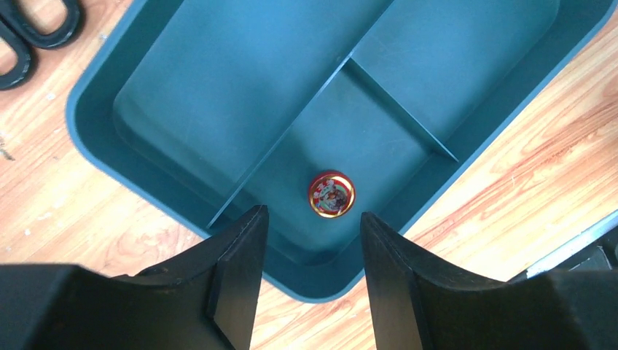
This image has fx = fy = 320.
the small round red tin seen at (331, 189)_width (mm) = 26
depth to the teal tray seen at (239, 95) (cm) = 15.9
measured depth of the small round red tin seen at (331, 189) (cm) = 16.9
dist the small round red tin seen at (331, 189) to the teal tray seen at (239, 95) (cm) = 6.8
